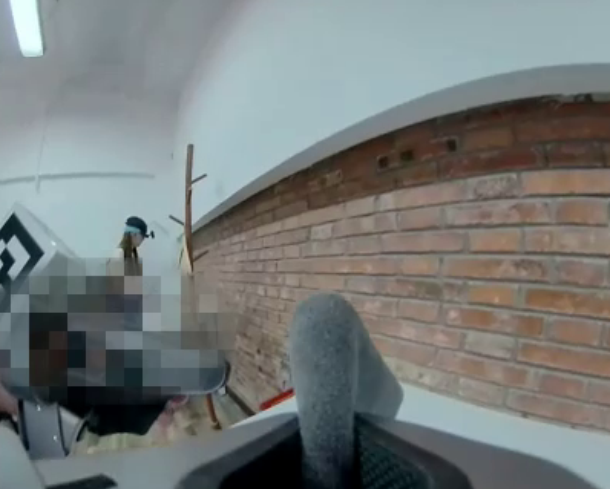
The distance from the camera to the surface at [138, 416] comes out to 12 centimetres.
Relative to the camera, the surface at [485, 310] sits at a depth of 41 centimetres.
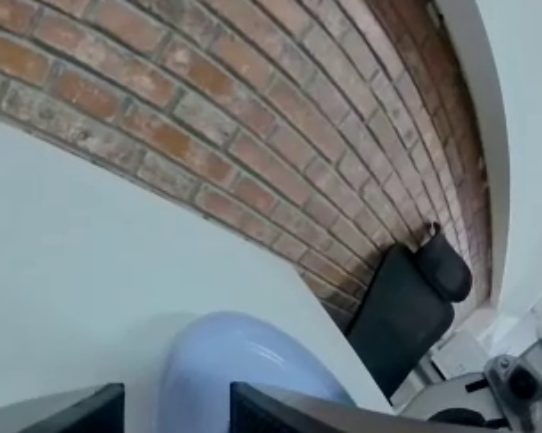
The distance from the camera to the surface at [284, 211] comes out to 63 centimetres.
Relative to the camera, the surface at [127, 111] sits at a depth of 38 centimetres.
